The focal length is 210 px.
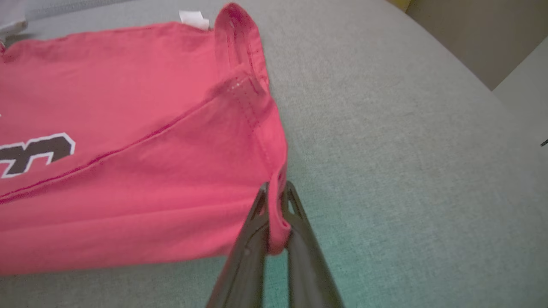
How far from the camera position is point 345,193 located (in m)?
0.145

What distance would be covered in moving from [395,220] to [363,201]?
0.91 inches

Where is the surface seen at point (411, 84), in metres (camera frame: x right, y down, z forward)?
(0.134, -0.085, 0.202)

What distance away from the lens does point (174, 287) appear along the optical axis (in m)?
0.116

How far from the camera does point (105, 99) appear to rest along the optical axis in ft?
0.546

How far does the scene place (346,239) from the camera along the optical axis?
0.431 feet

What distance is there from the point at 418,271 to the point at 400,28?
11.31 inches

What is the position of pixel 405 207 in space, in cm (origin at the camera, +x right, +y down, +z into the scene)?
(9.0, 2.5, 14.2)

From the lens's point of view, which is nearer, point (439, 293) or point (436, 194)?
point (439, 293)

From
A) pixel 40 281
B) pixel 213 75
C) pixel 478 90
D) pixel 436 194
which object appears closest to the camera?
pixel 40 281

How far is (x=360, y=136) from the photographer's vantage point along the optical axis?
16.6cm

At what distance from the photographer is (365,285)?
12.1cm

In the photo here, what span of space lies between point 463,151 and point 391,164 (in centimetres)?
6.7

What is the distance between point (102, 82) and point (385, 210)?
246 mm

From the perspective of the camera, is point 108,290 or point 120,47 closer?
point 108,290

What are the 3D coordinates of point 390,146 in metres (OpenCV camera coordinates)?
(0.091, -0.019, 0.164)

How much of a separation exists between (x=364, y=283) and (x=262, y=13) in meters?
0.291

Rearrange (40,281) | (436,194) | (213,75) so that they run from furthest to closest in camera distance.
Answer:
(213,75) → (436,194) → (40,281)

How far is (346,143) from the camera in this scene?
162 millimetres

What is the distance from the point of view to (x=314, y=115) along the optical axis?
0.172 meters

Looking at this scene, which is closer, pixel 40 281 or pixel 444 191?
pixel 40 281

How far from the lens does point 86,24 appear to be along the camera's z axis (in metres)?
0.227

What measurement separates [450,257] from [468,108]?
0.490 ft
